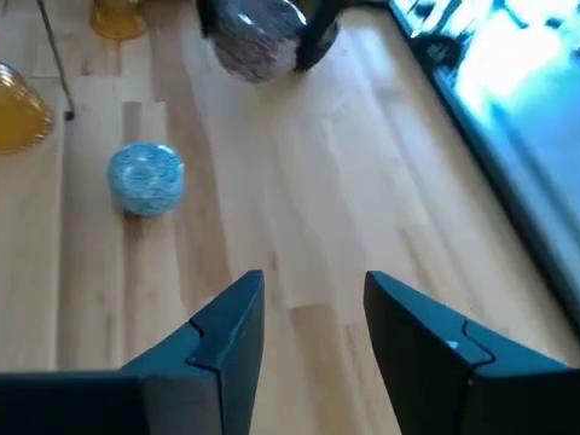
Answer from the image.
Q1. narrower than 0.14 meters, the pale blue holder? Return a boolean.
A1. true

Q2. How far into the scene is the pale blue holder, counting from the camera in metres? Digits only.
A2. 0.329

